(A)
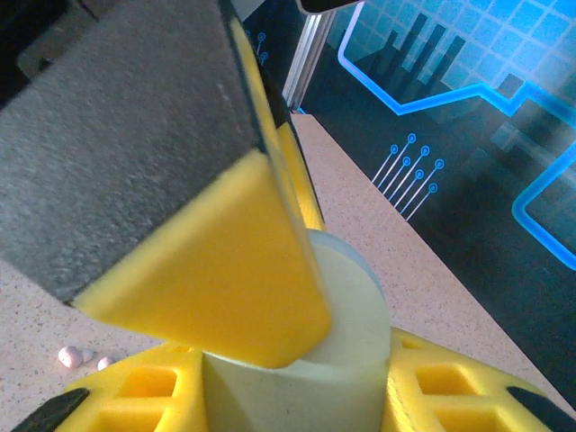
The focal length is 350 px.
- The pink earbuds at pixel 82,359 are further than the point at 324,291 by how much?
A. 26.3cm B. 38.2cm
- A.
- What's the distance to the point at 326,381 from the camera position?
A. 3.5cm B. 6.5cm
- B.
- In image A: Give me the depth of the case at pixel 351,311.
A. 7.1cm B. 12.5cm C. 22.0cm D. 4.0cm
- A.
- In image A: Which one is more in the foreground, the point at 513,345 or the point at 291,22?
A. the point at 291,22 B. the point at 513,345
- B.
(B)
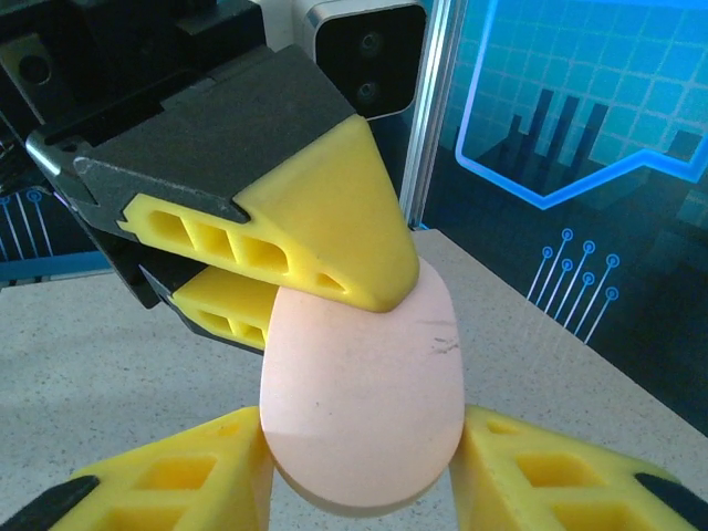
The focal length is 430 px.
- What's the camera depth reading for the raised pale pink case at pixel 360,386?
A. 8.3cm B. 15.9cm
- A.
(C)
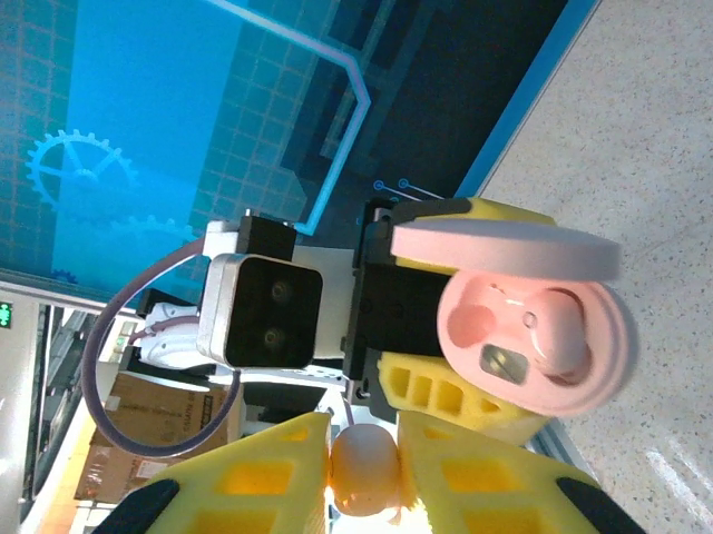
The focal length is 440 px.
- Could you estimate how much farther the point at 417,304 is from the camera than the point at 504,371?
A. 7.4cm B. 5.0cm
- A.
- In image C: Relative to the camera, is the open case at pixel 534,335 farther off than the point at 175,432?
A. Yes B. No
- B.
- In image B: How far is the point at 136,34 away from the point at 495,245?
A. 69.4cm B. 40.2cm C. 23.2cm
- A.
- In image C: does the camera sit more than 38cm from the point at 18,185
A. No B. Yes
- B.
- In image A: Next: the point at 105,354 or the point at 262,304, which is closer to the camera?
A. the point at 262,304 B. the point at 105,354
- A.
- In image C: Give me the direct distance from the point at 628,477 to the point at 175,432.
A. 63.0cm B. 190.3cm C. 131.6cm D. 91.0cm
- B.
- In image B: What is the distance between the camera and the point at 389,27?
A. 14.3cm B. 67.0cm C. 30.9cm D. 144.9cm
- A.
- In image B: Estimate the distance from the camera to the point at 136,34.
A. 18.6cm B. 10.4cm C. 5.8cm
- B.
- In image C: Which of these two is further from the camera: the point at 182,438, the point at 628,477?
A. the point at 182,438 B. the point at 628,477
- A.
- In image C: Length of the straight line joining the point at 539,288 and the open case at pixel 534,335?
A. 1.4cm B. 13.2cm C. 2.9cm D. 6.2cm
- A.
